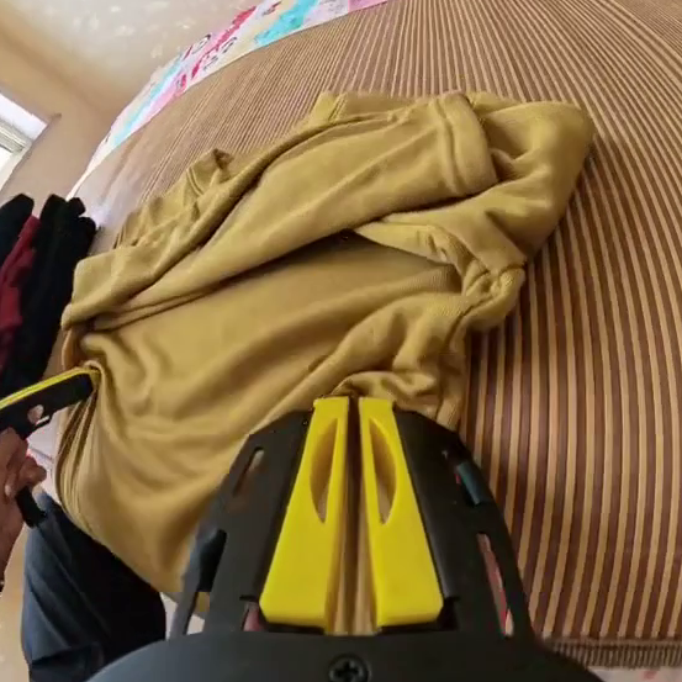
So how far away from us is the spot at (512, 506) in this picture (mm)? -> approximately 133 millimeters
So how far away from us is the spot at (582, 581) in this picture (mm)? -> approximately 103 millimeters
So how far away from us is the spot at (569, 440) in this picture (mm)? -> approximately 133 millimeters
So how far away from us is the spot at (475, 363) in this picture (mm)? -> approximately 170 millimeters
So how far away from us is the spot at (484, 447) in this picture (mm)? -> approximately 150 millimeters
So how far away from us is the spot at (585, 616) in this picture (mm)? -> approximately 95 millimeters
